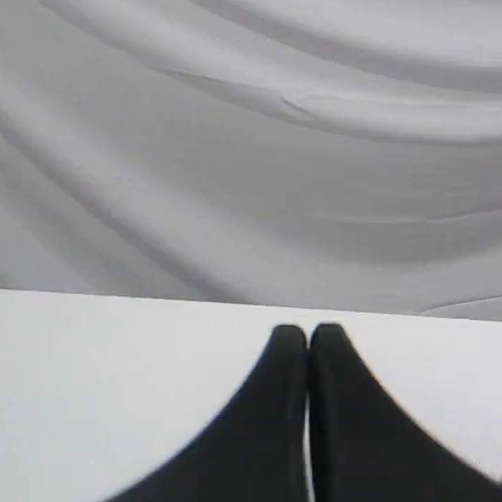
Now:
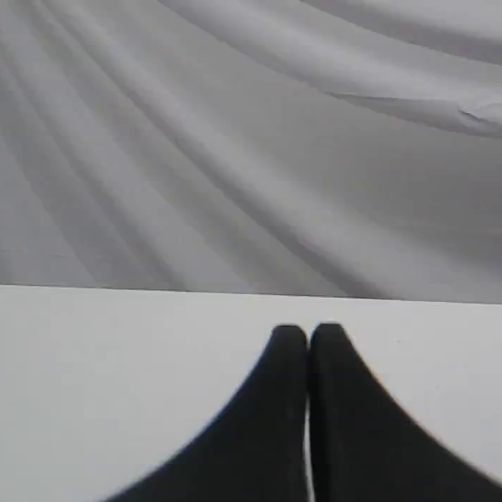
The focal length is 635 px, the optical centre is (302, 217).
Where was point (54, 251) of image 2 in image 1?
out of view
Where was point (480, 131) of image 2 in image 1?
[302, 120]
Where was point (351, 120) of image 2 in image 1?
[174, 97]
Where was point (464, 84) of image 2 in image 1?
[290, 73]
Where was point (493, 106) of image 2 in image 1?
[316, 97]
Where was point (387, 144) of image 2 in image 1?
[211, 125]
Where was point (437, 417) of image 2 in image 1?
hidden
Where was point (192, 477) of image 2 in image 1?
on the gripper
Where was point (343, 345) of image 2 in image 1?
on the gripper
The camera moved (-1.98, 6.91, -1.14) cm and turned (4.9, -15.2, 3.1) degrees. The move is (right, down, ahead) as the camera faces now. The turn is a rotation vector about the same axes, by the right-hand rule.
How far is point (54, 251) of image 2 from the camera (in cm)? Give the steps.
Same point in image 1: out of view, so can't triangulate
Estimated depth ≈ 120.3 cm
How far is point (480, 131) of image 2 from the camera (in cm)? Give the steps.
Same point in image 1: (302, 120)
Lens distortion: small
Without the rotation = (302, 120) rotated by (-4.9, 15.2, -3.1) degrees = (470, 168)
Disparity in y = 168 - 131 = 37 px
Pixels from centre = 168 - 217 = -49 px
Depth = (focal length * move down - pixels from centre * move ahead) / disparity = (635 * 6.91 - (-49) * (-1.14)) / 37 = (4387.85 - 55.86) / 37 = 4331.99 / 37 = 117.1 cm
